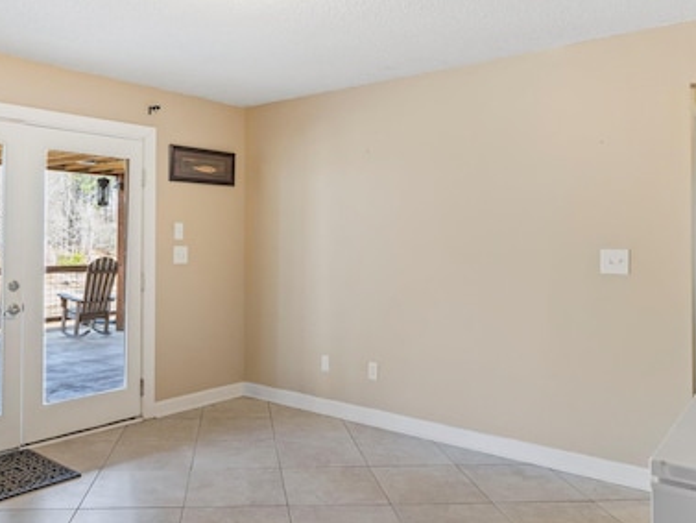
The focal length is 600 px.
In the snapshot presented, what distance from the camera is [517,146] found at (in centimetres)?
392

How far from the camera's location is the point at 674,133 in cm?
347

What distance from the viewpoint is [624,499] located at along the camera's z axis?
11.2ft

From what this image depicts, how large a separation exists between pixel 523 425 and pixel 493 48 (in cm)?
229

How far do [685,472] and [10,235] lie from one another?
3.55 m

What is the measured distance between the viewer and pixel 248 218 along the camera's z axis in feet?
17.0

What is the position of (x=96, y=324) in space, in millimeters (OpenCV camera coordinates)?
(-1765, 443, 4053)

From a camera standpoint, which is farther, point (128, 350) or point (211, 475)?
point (128, 350)

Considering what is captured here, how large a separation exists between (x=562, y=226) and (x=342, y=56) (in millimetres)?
1667

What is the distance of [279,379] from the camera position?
502 cm

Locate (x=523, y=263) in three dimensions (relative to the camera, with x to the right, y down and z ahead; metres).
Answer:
(1.05, 0.01, 3.91)

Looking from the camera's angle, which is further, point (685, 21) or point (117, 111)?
point (117, 111)

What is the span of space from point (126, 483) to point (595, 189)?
3111mm

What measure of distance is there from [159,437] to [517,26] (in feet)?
11.0

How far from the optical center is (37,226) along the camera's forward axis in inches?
143

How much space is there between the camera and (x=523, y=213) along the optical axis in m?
3.91

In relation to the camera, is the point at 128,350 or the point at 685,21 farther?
the point at 128,350

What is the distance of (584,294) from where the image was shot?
374 cm

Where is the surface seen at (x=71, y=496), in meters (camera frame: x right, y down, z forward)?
(-1.44, 1.22, 3.00)

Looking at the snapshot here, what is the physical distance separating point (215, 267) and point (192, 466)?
6.03 feet

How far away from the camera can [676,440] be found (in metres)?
1.40
